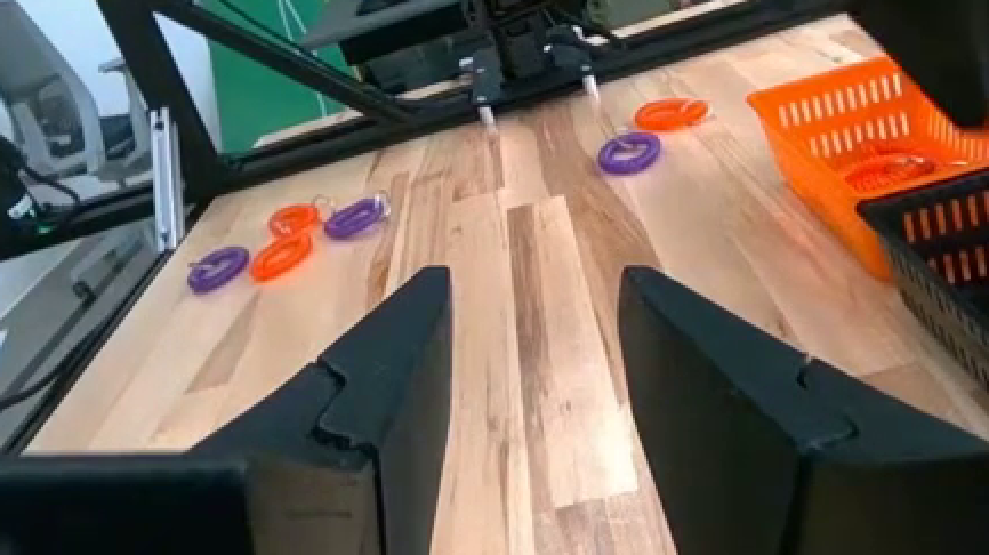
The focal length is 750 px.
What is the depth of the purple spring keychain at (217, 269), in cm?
58.6
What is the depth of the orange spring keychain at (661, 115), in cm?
62.1
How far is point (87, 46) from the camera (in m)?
3.051
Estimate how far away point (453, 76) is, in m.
0.935
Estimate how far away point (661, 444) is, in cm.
8.9
